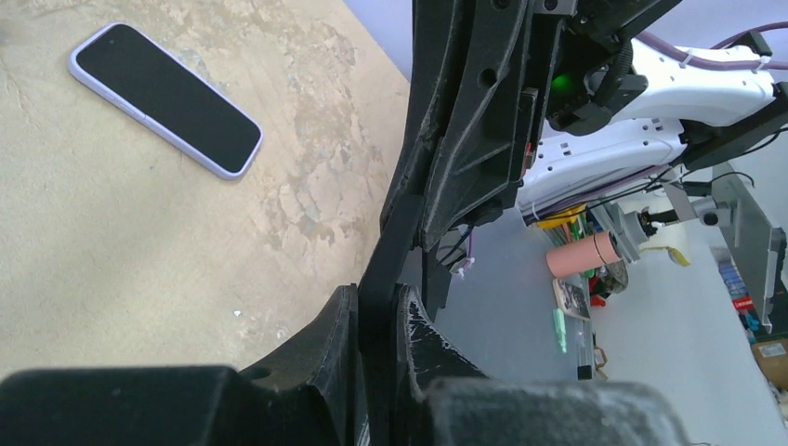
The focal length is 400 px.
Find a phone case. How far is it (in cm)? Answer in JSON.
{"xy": [570, 296], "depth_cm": 84.6}
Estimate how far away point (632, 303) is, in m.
2.66
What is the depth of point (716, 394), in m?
2.09
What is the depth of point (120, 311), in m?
0.27
